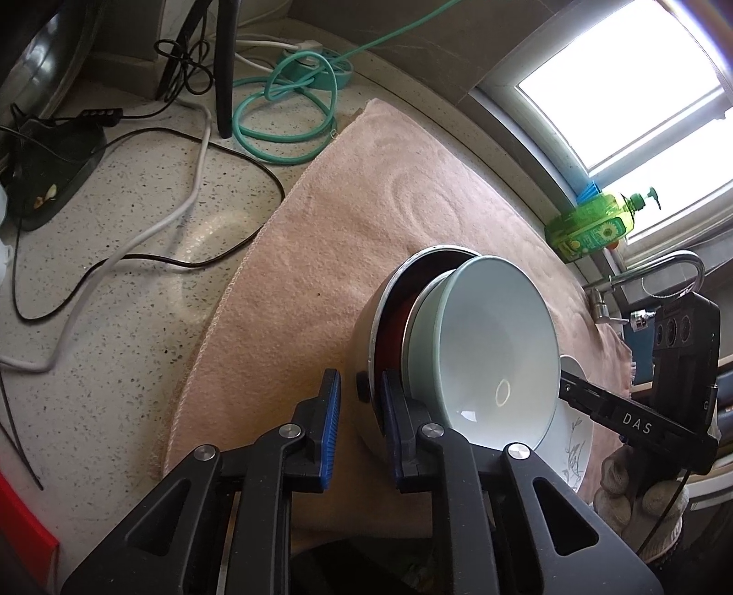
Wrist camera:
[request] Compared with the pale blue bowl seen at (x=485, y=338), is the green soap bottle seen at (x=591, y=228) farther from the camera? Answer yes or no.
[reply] Yes
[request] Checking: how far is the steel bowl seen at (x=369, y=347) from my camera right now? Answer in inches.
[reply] 4.5
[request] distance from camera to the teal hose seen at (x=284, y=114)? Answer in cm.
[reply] 26.2
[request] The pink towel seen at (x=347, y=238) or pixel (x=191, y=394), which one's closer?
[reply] pixel (x=191, y=394)
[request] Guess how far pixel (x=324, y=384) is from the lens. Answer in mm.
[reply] 108
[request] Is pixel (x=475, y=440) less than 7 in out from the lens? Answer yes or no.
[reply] Yes
